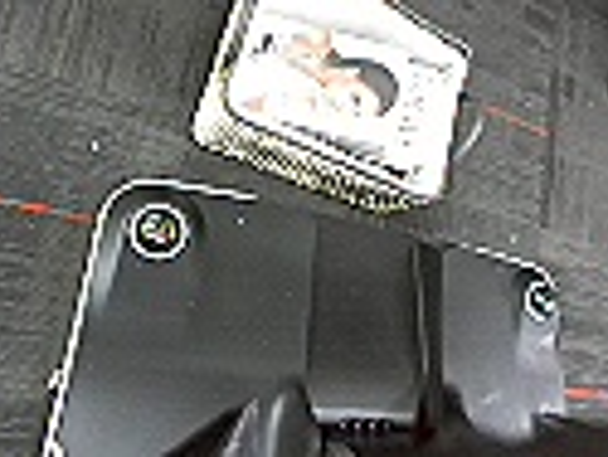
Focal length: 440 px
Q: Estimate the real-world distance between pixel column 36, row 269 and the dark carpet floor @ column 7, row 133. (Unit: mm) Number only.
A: 195
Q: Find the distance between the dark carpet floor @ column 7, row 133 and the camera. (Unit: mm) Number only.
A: 619
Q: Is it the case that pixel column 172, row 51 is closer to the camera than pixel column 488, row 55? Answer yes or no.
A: yes
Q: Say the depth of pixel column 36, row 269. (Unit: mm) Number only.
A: 619
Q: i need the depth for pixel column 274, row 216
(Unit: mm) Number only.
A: 494
